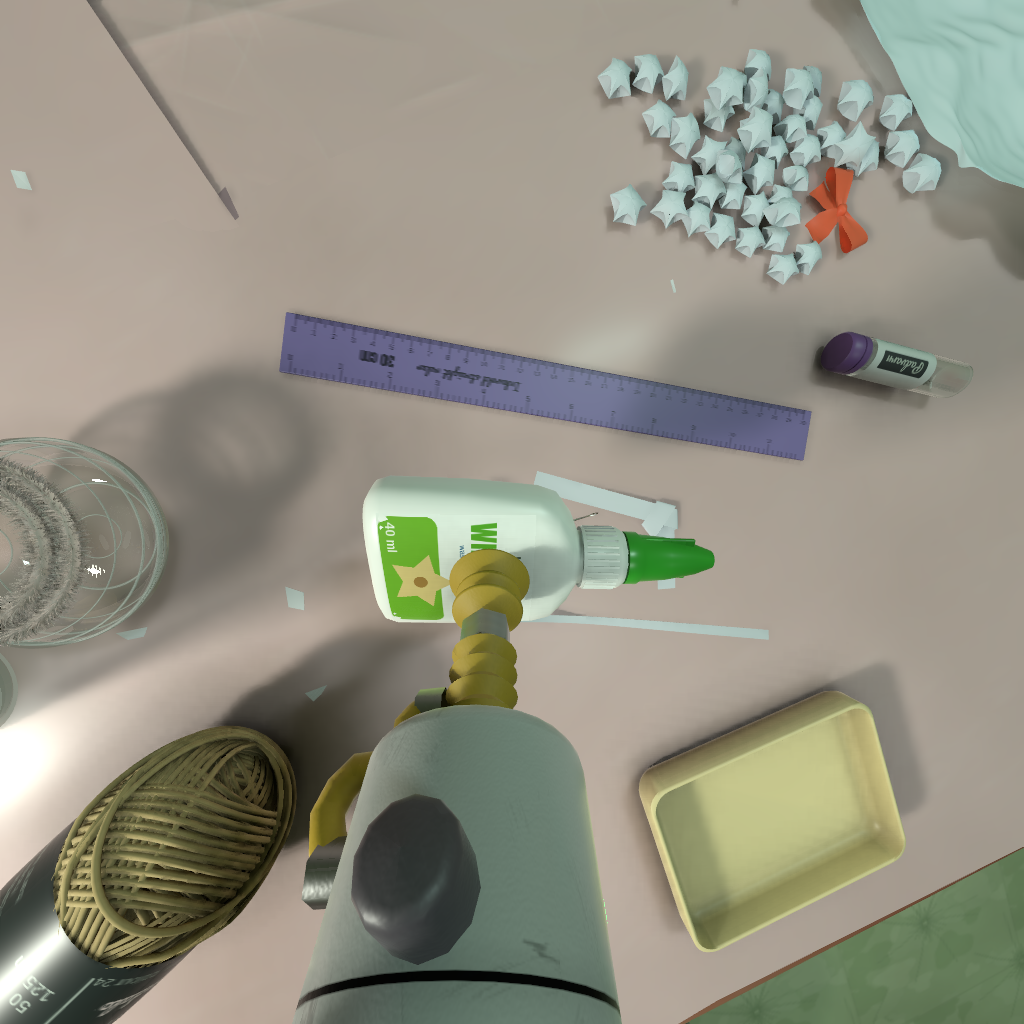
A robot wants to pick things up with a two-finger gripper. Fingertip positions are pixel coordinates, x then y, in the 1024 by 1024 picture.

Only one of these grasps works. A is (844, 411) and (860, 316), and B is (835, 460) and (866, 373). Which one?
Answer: A

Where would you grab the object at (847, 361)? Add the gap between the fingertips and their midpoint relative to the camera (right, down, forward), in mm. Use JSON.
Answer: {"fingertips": [[857, 401], [873, 333]], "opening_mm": 42, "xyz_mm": [219, -90, 245]}

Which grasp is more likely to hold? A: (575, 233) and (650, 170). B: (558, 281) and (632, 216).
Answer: A

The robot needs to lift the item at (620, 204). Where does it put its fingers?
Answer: [[610, 182], [636, 241]]

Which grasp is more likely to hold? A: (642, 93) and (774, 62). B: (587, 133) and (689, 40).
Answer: B

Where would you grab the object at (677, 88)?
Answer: [[572, 108], [707, 67]]

